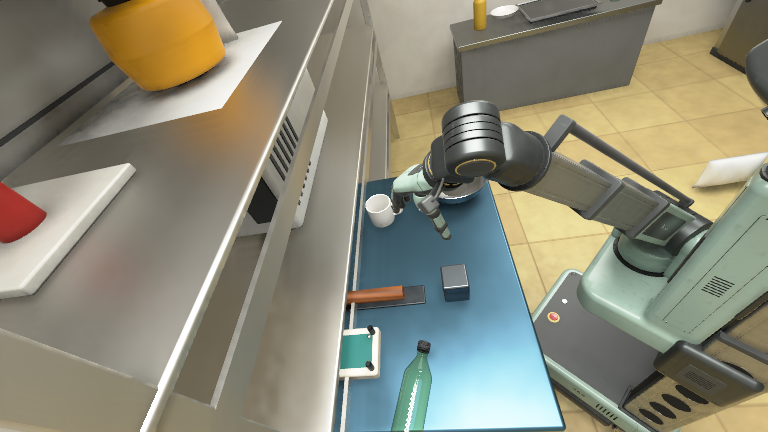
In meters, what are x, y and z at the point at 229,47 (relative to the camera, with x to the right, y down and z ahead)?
(-0.522, -0.569, 1.075)

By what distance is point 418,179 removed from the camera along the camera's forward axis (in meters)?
0.472

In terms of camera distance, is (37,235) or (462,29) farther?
(462,29)

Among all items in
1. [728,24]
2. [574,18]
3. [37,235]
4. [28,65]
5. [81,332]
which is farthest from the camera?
[728,24]

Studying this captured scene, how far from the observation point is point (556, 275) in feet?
5.859

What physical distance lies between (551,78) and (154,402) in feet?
10.549

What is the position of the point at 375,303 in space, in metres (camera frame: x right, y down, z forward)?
(-0.025, 0.259, 0.943)

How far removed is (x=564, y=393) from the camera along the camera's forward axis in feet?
4.408

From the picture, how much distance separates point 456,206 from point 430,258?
23.3 cm

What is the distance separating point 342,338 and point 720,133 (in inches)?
114.63

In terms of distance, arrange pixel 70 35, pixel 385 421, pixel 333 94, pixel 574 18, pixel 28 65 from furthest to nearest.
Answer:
pixel 574 18
pixel 333 94
pixel 70 35
pixel 28 65
pixel 385 421

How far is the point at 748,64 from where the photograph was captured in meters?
0.428

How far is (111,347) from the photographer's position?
0.349m

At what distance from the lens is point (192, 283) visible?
0.385 meters

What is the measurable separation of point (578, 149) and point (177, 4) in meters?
2.541

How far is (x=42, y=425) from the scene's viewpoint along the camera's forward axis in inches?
8.60

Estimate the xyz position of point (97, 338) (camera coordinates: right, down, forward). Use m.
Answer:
(-0.327, 0.140, 0.363)

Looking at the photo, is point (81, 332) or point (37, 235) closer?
point (81, 332)

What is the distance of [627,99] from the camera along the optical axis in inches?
103.74

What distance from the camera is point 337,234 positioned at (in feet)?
3.300

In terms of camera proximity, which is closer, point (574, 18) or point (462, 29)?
point (574, 18)

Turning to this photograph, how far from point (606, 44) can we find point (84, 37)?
10.463ft

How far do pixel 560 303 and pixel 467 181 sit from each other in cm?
129.1
